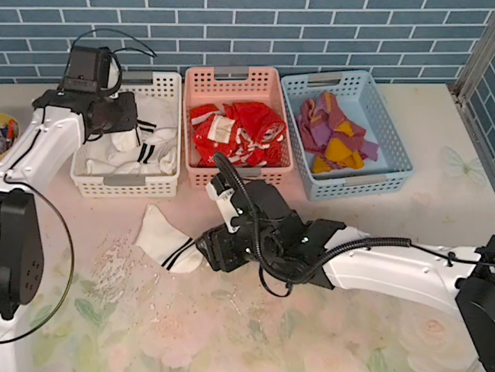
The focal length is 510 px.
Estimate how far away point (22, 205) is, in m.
0.52
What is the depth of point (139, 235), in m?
0.98
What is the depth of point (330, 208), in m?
1.03
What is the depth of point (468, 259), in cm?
50.5
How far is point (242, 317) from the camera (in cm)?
88.9
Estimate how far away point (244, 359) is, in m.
0.84
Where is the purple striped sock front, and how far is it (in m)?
(334, 143), 1.050 m
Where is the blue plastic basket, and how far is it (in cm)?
(355, 93), 119.7 cm
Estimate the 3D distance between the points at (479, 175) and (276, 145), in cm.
44.1
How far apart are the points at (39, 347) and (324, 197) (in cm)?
58.8
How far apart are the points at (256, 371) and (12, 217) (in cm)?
51.9
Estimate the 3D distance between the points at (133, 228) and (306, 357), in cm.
38.9
